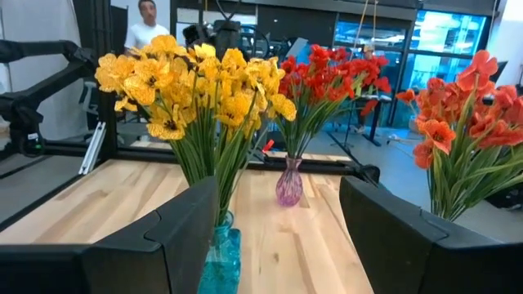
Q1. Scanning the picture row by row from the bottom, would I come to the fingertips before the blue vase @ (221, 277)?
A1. No.

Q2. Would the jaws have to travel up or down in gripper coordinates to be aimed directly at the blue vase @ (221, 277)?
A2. Down.

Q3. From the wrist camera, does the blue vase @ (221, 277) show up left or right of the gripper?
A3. Left.

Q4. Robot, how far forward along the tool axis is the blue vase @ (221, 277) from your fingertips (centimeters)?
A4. ~12.0 cm.

